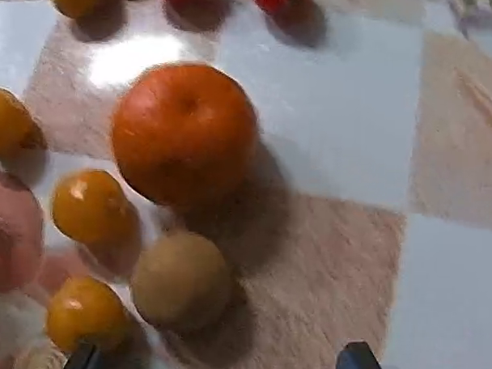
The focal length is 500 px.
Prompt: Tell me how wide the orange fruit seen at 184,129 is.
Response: 36 millimeters

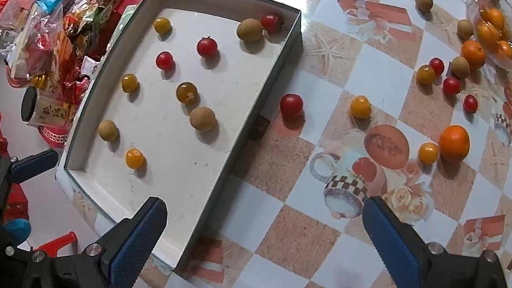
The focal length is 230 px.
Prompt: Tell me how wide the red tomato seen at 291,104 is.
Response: 22 millimeters

